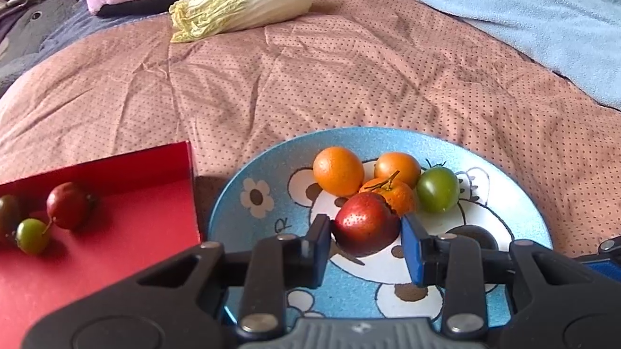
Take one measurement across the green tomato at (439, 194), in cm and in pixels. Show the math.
Actual size ≈ 3.1 cm
Edge pixels: (431, 168), (445, 211)
Size in the image = √((445 - 431)² + (211 - 168)²) = 45 px
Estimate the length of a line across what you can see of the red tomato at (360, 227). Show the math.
Actual size ≈ 2.8 cm
Edge pixels: (337, 243), (391, 207)
Size in the image = √((391 - 337)² + (243 - 207)²) = 65 px
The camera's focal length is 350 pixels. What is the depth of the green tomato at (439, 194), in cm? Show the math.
Distance = focal length × actual size / size in the image = 350 × 3.1 / 45 = 24.1 cm
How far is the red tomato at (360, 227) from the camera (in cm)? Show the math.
Distance = focal length × actual size / size in the image = 350 × 2.8 / 65 = 15.1 cm
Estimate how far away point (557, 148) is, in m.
0.289
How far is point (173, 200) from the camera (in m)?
0.222
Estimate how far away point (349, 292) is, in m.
0.182
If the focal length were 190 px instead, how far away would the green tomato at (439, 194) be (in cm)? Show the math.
Distance = focal length × actual size / size in the image = 190 × 3.1 / 45 = 13.1 cm
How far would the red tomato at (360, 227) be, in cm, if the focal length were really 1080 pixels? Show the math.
Distance = focal length × actual size / size in the image = 1080 × 2.8 / 65 = 46.5 cm
